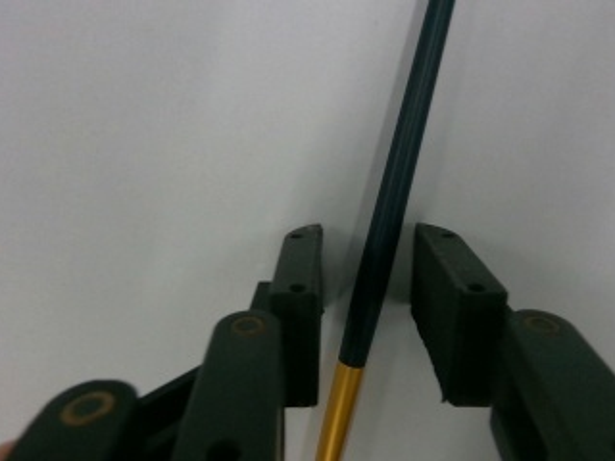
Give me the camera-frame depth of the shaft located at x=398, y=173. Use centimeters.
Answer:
9.2 cm
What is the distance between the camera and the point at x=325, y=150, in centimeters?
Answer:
10.7 cm
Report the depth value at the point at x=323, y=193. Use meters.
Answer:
0.109 m
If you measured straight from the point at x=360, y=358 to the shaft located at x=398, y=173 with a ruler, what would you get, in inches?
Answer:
1.8 in
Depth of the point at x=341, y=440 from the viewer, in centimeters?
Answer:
10.5 cm
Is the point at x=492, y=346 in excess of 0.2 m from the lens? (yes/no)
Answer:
no
